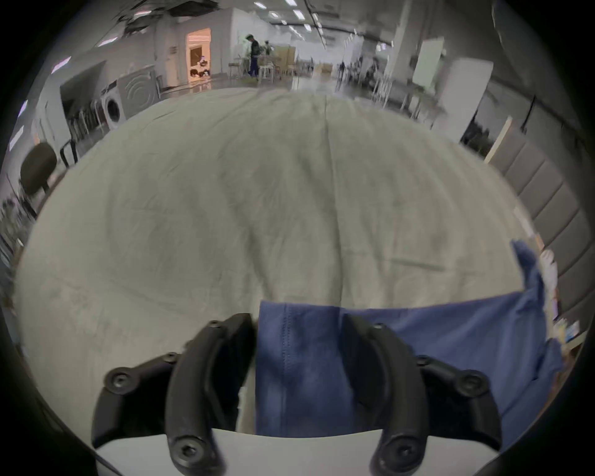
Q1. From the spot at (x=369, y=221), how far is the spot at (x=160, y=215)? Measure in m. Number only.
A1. 0.199

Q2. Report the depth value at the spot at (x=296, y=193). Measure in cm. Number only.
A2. 16.4

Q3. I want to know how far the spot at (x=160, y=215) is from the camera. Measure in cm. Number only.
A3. 13.6

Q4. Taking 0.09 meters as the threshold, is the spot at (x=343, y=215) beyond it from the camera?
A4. Yes

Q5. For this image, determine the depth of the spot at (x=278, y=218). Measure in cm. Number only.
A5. 14.5

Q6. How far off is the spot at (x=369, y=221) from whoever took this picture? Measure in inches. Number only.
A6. 6.1

